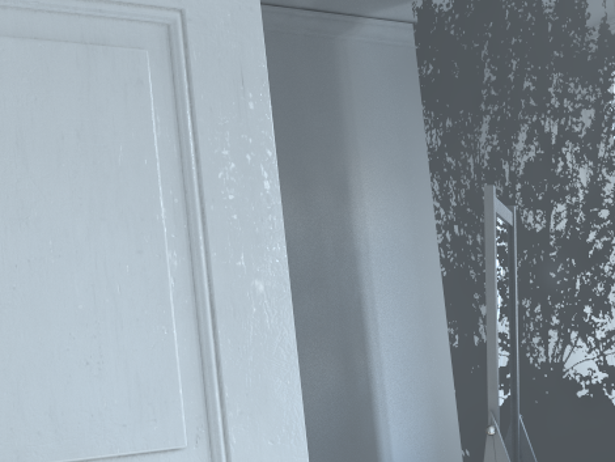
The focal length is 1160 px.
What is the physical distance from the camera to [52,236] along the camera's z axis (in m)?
1.32

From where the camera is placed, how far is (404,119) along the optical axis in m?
6.09

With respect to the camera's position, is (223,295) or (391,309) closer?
(223,295)

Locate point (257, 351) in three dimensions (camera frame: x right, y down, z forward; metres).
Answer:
(-0.06, 0.15, 1.46)

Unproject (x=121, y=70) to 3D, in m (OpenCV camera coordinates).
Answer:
(-0.23, -0.20, 1.41)

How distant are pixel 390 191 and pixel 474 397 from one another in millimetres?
1148

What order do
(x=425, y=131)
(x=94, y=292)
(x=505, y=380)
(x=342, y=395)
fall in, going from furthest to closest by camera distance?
(x=425, y=131) > (x=342, y=395) > (x=505, y=380) > (x=94, y=292)

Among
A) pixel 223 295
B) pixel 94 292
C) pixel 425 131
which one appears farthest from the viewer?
pixel 425 131

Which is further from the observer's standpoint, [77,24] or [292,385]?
[292,385]

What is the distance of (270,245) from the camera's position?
1.51m

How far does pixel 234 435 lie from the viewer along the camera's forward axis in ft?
4.66

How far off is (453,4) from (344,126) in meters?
0.76

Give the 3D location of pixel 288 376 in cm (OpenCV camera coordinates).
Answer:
(-2, 19, 149)

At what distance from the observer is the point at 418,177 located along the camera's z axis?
608 centimetres

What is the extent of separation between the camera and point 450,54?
5579 millimetres

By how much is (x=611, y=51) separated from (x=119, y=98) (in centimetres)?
380

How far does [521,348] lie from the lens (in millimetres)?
5222

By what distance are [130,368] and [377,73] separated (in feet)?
15.8

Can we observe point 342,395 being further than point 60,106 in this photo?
Yes

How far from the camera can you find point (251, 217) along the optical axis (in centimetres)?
150

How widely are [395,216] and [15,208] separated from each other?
4.71 meters

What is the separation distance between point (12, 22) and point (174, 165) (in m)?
0.26

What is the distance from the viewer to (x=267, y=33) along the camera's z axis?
563cm
